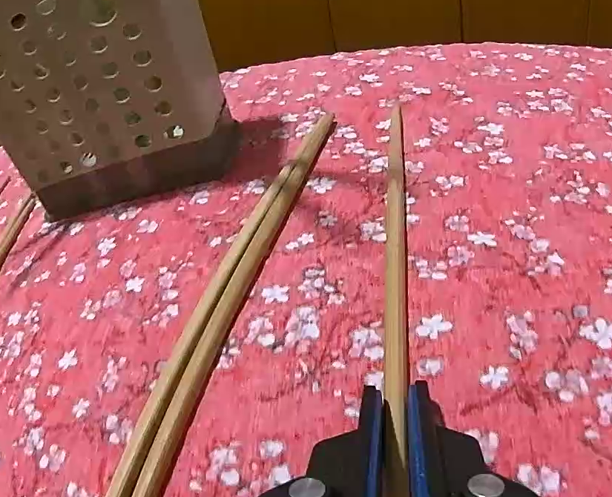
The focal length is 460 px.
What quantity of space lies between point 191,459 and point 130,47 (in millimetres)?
168

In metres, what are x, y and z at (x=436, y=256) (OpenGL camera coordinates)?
(0.047, -0.003, -0.162)

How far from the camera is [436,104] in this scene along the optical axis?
0.797 ft

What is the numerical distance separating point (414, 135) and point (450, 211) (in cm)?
6.2

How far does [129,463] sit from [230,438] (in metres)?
0.035

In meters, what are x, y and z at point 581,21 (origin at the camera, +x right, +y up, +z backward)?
(0.799, 0.730, -1.097)

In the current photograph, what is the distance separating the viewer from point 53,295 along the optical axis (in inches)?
7.94

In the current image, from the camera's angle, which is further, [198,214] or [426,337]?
[198,214]

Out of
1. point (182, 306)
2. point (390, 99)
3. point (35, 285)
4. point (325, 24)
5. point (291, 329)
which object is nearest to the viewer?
point (291, 329)

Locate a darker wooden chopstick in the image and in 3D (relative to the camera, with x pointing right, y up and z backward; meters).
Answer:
(394,248), at (0.032, 0.000, -0.165)

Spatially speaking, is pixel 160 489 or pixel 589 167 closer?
pixel 160 489

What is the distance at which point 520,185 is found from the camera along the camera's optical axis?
0.181m

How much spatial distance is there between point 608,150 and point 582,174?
0.100ft

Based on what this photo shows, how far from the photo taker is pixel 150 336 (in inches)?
6.56

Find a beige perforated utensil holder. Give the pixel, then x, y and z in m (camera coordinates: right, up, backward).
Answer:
(93, 77), at (-0.104, 0.081, -0.191)

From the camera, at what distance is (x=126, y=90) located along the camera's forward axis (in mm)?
199

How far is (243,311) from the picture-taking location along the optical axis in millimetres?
165

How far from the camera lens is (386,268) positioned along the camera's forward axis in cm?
16.0

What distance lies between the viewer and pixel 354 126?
0.241 metres
